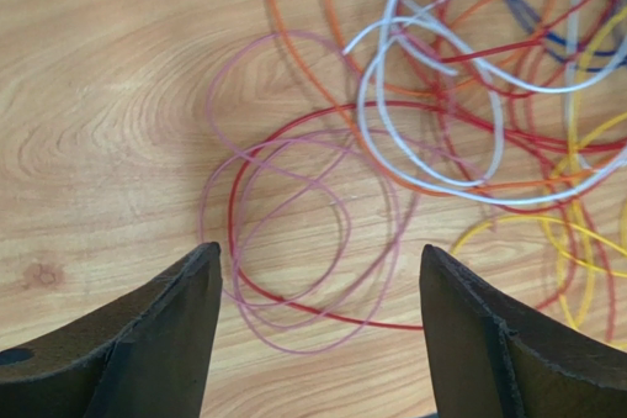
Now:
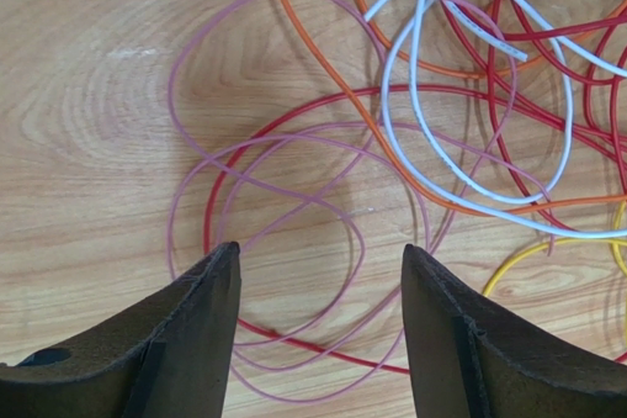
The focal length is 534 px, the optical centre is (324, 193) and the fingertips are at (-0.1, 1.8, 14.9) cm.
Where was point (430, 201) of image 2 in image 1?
[402, 188]
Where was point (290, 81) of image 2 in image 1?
[290, 100]
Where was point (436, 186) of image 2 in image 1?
[406, 176]
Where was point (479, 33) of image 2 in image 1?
[427, 62]
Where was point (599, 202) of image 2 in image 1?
[527, 187]
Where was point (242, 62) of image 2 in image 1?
[255, 87]
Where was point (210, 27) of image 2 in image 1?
[233, 62]
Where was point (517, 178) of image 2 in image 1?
[464, 170]
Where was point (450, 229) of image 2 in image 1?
[415, 212]
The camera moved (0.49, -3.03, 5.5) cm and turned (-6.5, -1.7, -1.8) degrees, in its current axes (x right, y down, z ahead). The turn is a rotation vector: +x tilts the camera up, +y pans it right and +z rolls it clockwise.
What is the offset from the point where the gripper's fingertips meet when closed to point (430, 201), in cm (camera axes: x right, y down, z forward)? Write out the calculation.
Match in image 1: (402, 188)
Lens distortion: small
With the camera's turn undone = (402, 188) rotated by (6.5, 1.7, 1.8) degrees = (420, 130)
Shift in y = 130 - 201 = -71 px
Pixels from centre = 130 - 193 = -63 px
Depth = (focal length * move down - pixels from centre * move ahead) / shift = (534 * (-3.03) - (-63) * 5.5) / (-71) = (-1618.02 - (-346.5)) / (-71) = -1271.52 / (-71) = 17.9 cm
Right of the camera = (x - centre x) * depth / focal length = (430 - 324) * 17.9 / 534 = 3.6 cm
Down from the camera = (y - centre y) * depth / focal length = (201 - 193) * 17.9 / 534 = 0.3 cm
From the fingertips = (right, down, depth) - fingertips = (3.6, 0.3, 17.9) - (-0.1, 1.8, 14.9) = (3.7, -1.5, 3.0) cm
Is that point where the fingertips would close? no
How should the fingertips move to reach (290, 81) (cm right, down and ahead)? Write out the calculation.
Match in image 1: (290, 100)
Lens distortion: small
With the camera's turn undone = (290, 100) rotated by (6.5, 1.7, 1.8) degrees = (309, 35)
Shift in y = 35 - 81 = -46 px
Pixels from centre = 35 - 193 = -158 px
Depth = (focal length * move down - pixels from centre * move ahead) / shift = (534 * (-3.03) - (-158) * 5.5) / (-46) = (-1618.02 - (-869)) / (-46) = -749.02 / (-46) = 16.3 cm
Right of the camera = (x - centre x) * depth / focal length = (290 - 324) * 16.3 / 534 = -1.0 cm
Down from the camera = (y - centre y) * depth / focal length = (81 - 193) * 16.3 / 534 = -3.4 cm
From the fingertips = (right, down, depth) - fingertips = (-1.0, -3.4, 16.3) - (-0.1, 1.8, 14.9) = (-0.9, -5.2, 1.4) cm
Is that point where the fingertips would close? no
